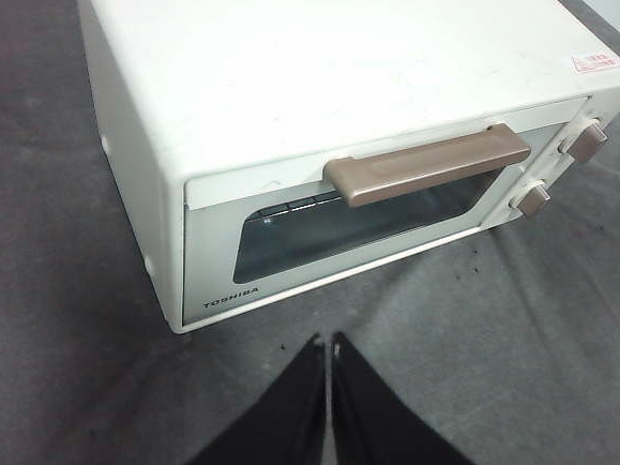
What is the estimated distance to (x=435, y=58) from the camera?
310 millimetres

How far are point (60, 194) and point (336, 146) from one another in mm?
307

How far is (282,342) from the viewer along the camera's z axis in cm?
40.4

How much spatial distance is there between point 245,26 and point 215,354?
0.24 meters

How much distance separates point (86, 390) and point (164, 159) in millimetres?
217

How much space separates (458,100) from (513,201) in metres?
0.20

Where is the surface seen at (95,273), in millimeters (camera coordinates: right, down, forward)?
(-175, 34, 408)

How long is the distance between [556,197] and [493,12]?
30.0 cm

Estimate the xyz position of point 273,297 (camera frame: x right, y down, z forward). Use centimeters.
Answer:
(-2.9, 5.2, 38.8)

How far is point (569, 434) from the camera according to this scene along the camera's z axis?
0.41m

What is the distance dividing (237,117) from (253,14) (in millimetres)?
91

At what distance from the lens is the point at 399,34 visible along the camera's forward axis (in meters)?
0.32

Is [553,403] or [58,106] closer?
[553,403]

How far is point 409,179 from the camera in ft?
0.85

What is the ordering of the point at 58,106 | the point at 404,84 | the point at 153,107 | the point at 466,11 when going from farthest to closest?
1. the point at 58,106
2. the point at 466,11
3. the point at 404,84
4. the point at 153,107

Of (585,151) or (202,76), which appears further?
(585,151)

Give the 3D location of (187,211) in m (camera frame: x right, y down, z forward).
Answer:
(-0.060, -0.010, 0.243)

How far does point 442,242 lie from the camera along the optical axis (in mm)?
468

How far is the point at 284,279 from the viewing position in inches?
14.58

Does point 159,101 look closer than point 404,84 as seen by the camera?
Yes

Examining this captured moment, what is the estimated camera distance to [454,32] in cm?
33.3

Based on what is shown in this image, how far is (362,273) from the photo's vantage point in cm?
45.9

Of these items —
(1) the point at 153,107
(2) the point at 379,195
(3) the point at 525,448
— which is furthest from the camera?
(3) the point at 525,448
